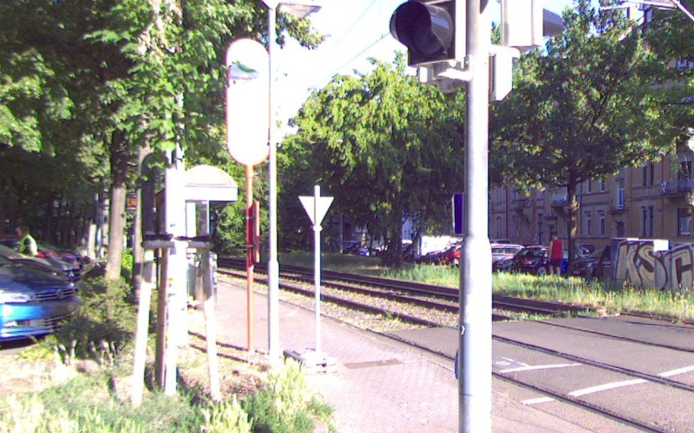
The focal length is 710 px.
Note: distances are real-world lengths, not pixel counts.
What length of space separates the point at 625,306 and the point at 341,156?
18.5m

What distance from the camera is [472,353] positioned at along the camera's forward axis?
9.06 metres

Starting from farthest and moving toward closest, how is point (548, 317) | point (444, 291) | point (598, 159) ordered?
point (598, 159)
point (444, 291)
point (548, 317)

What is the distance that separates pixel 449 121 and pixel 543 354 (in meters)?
23.5

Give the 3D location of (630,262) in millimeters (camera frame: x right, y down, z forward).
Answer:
(6840, 1057, 16319)

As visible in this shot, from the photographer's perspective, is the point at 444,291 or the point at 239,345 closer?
the point at 239,345

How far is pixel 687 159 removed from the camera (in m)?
45.9

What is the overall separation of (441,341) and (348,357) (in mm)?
2230

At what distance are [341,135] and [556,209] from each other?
3688 cm

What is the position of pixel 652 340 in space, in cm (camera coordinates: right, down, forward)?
(444, 174, 976)

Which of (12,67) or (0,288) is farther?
(12,67)

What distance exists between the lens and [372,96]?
30340mm

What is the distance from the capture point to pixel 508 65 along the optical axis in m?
3.43

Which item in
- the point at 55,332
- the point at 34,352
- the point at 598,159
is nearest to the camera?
the point at 34,352

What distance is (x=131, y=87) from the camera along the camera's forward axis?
6.42 metres

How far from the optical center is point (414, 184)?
30974mm

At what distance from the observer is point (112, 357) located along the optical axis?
7.32 metres

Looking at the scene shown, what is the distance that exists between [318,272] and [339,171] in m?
25.2

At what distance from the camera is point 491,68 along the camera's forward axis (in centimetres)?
339

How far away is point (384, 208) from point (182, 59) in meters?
24.9

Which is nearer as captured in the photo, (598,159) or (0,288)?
(0,288)

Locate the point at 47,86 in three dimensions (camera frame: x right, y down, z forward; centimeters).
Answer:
(-599, -253, 1553)

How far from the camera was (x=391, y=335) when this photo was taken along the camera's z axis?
36.5 ft
